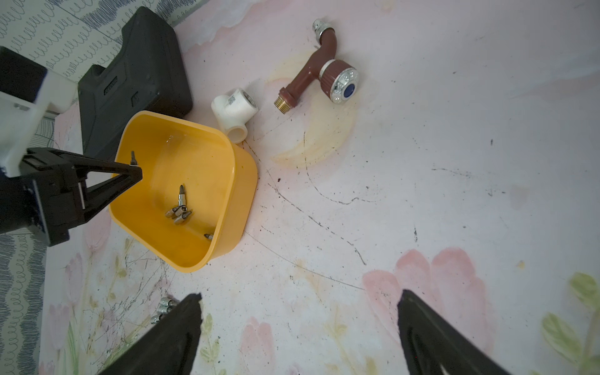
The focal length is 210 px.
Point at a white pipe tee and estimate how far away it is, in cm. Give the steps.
Position in the image: (235, 112)
Edge pixels: (218, 123), (257, 107)
Size in pixels = sqrt((257 - 218)^2 + (123 - 107)^2) = 42 px
Real size ≈ 5.8 cm
Depth = focal length * real size / size in pixels = 210 * 5.8 / 42 = 29.0 cm
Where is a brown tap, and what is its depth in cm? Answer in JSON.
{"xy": [324, 75], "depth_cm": 23.2}
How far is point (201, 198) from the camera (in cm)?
33.4
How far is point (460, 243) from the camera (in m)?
0.19
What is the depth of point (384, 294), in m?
0.21
